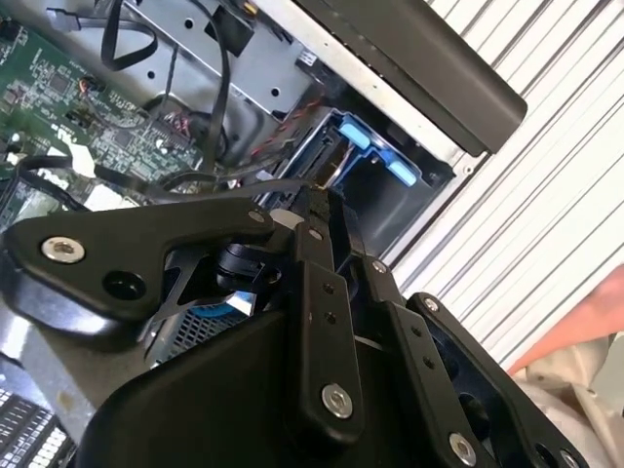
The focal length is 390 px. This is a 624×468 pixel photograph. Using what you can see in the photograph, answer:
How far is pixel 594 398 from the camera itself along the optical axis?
26.68 inches

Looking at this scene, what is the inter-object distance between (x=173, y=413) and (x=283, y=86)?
21.2 cm

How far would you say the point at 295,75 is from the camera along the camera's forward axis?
0.762ft

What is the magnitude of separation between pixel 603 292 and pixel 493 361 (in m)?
0.527

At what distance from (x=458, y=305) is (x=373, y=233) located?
222mm

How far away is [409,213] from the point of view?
219 millimetres

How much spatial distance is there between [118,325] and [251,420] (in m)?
0.027

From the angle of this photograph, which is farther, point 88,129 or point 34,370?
point 88,129

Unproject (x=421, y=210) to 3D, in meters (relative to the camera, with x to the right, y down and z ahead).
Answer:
(0.058, -0.012, 0.203)

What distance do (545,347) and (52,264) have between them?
610mm

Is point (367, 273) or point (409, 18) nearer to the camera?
point (367, 273)

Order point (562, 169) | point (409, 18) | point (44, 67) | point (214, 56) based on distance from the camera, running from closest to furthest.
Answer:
point (409, 18), point (214, 56), point (44, 67), point (562, 169)

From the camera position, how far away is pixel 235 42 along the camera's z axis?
224 mm

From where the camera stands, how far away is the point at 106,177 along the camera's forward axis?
0.695ft

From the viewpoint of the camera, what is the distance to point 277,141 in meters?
0.246

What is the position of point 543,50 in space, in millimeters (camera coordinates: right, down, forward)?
(201, -159, 330)

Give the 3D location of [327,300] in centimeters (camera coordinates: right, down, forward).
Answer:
(0.4, 1.5, 8.7)

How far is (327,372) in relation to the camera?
0.069 m

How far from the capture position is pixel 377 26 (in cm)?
16.2

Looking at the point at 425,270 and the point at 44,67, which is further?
the point at 425,270

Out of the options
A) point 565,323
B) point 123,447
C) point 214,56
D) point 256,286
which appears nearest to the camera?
point 123,447

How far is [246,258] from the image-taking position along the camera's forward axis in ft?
0.344

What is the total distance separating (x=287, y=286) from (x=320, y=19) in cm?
12.2
